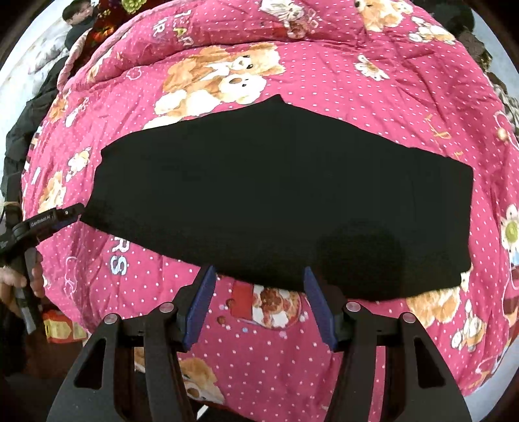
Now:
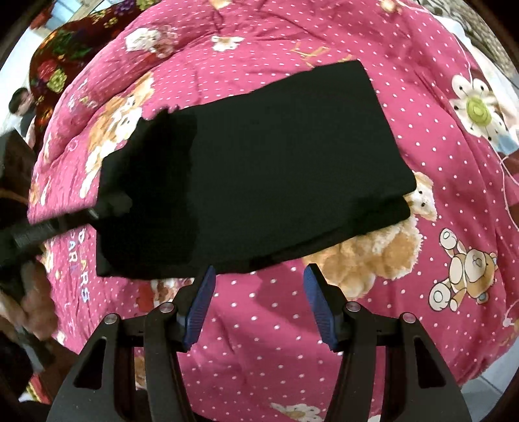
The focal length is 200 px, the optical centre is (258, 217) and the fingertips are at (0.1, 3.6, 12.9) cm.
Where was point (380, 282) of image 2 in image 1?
[435, 323]
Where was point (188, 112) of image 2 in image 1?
[335, 123]
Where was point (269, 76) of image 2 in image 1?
[409, 135]
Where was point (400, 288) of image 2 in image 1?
[444, 329]
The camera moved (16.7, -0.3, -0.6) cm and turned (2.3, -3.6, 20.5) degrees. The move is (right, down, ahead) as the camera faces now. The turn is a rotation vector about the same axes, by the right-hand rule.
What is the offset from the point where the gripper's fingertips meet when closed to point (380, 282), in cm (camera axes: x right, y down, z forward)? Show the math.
Match in image 1: (435, 323)
Lens distortion: too large to triangulate
Estimated depth ≈ 13.4 cm
Right of the camera ≈ 9.9 cm
Down from the camera ≈ 5.3 cm
Offset = (right, down, depth) − fingertips = (9.9, 5.3, 13.4) − (0.1, 3.6, 12.9) = (9.8, 1.7, 0.5) cm
Between the fingers? no
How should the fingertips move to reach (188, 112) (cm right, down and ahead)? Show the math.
Match in image 1: (335, 123)
Lens distortion: too large to triangulate
Estimated depth ≈ 21.8 cm
Right of the camera ≈ -8.9 cm
Down from the camera ≈ -13.4 cm
Offset = (right, down, depth) − fingertips = (-8.9, -13.4, 21.8) − (0.1, 3.6, 12.9) = (-9.0, -17.0, 8.9) cm
Between the fingers? no
